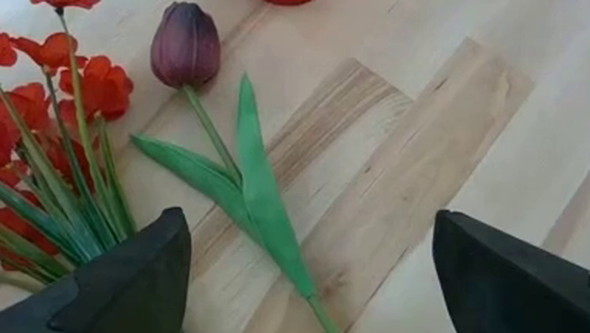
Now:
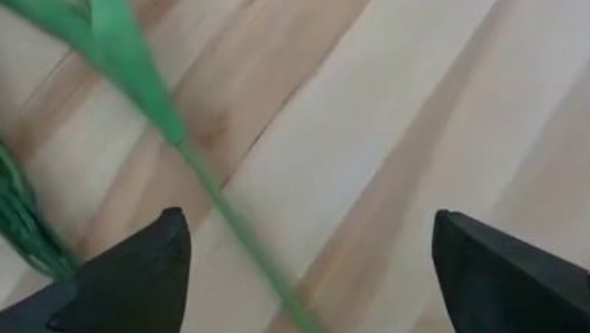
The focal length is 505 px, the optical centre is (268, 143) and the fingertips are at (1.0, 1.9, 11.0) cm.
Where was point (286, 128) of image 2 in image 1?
[399, 286]
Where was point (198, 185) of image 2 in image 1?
out of view
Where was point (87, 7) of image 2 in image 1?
[238, 176]
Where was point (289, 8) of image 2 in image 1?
[401, 177]
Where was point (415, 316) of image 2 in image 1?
out of view
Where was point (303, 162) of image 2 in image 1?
[415, 318]
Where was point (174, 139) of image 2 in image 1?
[306, 293]
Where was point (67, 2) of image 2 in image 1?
[217, 167]
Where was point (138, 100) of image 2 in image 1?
[275, 256]
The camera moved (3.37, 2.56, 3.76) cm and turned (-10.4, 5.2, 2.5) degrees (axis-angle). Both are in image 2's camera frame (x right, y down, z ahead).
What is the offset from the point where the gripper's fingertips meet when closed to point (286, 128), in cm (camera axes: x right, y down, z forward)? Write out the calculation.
Match in image 1: (399, 286)
Lens distortion: small
Corrected for the turn = (399, 286) rotated by (10.4, -5.2, -2.5) degrees = (351, 185)
Disparity in x = 351 - 286 = 65 px
Pixels from centre = 351 - 268 = 83 px
Depth = (focal length · move right - pixels from centre · move ahead) / disparity = (505 · 3.37 - 83 · 3.76) / 65 = (1701.85 - 312.08) / 65 = 1389.77 / 65 = 21.4 cm
Right of the camera = (x - centre x) · depth / focal length = (286 - 268) · 21.4 / 505 = 0.8 cm
Down from the camera = (y - centre y) · depth / focal length = (128 - 143) · 21.4 / 505 = -0.6 cm
From the fingertips = (right, down, depth) - fingertips = (0.8, -0.6, 21.4) - (1.0, 1.9, 11.0) = (-0.2, -2.5, 10.4) cm
Between the fingers? no
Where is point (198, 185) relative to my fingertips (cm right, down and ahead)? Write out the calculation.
Match in image 1: out of view, so can't triangulate
Depth ≈ 20.1 cm
Right of the camera = (x - centre x) · depth / focal length = (198 - 268) · 20.1 / 505 = -2.8 cm
Down from the camera = (y - centre y) · depth / focal length = (185 - 143) · 20.1 / 505 = 1.7 cm
From the fingertips = (right, down, depth) - fingertips = (-2.8, 1.7, 20.1) - (1.0, 1.9, 11.0) = (-3.8, -0.2, 9.1) cm
Between the fingers? no
